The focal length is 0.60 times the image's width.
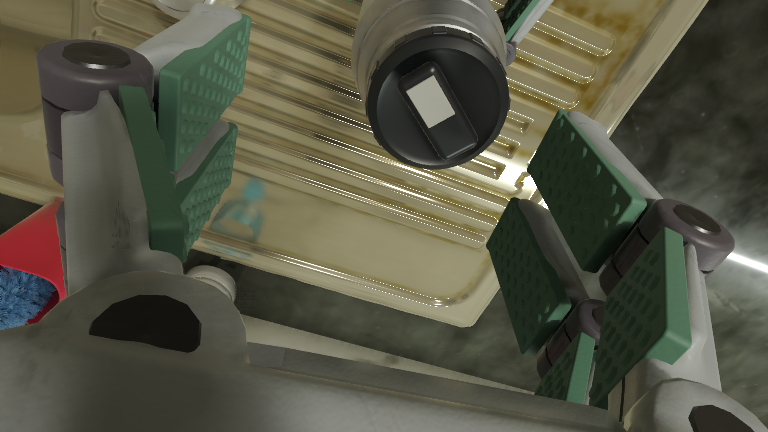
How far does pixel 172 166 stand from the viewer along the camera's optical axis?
89 millimetres

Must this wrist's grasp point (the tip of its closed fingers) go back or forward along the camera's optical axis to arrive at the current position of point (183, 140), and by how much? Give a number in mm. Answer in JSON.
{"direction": "back", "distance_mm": 39}

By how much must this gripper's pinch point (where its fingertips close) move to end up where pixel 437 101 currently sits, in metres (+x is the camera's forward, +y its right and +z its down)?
(0.024, 0.017, -0.023)

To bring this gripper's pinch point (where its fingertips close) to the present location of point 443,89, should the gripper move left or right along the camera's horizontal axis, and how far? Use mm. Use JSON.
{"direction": "right", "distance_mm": 18}

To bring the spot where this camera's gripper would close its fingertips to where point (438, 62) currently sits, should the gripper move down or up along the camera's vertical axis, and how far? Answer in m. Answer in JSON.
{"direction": "up", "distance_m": 0.036}

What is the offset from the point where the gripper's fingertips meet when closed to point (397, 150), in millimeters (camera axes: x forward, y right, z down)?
(41, 4, -10)

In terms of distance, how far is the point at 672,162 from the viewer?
0.440m

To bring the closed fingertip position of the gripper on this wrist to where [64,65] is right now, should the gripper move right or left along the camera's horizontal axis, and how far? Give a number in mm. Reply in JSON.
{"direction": "left", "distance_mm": 47}

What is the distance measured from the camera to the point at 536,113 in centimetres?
41.5

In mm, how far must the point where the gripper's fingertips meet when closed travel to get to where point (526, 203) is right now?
46

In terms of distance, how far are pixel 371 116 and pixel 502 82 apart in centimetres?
4.5

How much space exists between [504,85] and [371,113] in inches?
1.79

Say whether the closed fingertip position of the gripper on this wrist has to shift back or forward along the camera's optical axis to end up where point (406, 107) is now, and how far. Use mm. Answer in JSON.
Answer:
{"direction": "forward", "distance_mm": 33}

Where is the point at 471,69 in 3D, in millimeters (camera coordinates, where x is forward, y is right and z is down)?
(153, 28, -48)

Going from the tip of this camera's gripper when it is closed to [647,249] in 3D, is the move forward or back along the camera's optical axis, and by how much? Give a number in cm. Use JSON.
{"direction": "back", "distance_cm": 4.2}

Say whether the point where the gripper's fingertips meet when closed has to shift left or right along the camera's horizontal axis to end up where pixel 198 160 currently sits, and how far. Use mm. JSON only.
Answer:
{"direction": "left", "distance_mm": 45}

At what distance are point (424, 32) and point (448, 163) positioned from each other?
4.6 cm

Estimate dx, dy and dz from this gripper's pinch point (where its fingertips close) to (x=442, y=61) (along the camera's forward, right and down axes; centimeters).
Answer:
(2.3, 1.8, -3.6)

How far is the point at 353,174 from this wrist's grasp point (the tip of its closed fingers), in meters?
0.328

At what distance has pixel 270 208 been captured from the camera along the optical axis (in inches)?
18.90
